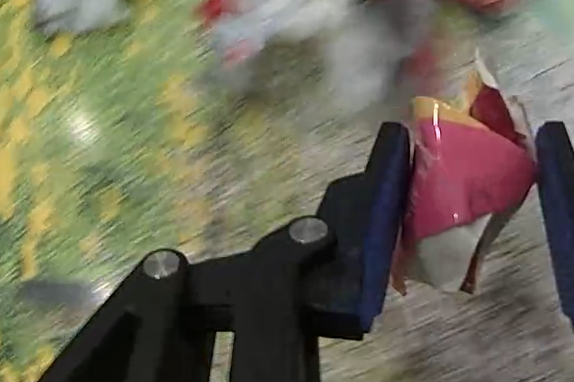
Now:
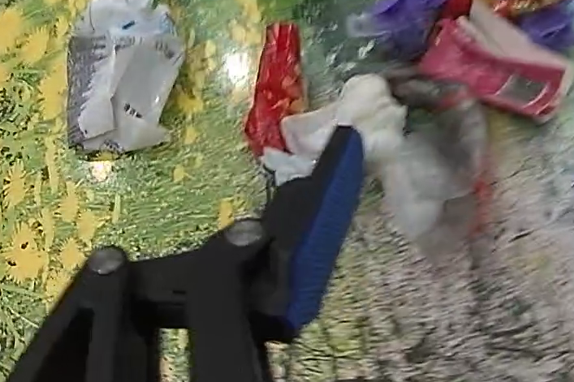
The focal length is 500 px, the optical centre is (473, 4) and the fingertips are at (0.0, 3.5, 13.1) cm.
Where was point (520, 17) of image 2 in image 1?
out of view
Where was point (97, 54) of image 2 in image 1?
out of view
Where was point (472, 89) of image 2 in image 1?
out of view
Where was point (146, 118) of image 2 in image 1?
out of view
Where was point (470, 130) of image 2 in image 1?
[421, 16]
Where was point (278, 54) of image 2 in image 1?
out of view
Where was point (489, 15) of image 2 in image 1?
out of view
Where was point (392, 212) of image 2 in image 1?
[335, 90]
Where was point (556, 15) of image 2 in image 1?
out of view
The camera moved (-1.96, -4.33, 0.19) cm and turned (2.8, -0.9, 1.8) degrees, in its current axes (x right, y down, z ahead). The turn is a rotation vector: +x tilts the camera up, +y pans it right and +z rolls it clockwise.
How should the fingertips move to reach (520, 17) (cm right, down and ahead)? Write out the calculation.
Same point in image 1: out of view, so can't triangulate
Depth ~ 27.2 cm
Right of the camera = (x - centre x) * depth / focal length = (520 - 473) * 27.2 / 500 = 2.6 cm
Down from the camera = (y - centre y) * depth / focal length = (17 - 4) * 27.2 / 500 = 0.7 cm
From the fingertips = (right, down, depth) - fingertips = (2.6, 0.7, 27.2) - (0.0, 3.5, 13.1) = (2.6, -2.8, 14.1) cm
Would the fingertips close on that exact spot? no
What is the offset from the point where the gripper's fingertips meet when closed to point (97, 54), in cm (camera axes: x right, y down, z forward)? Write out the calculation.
Same point in image 1: out of view, so can't triangulate
Depth ~ 19.6 cm
Right of the camera ~ -18.7 cm
Down from the camera ~ 2.5 cm
From the fingertips = (right, down, depth) - fingertips = (-18.7, 2.5, 19.6) - (0.0, 3.5, 13.1) = (-18.7, -1.0, 6.5) cm
Would the fingertips close on that exact spot? no
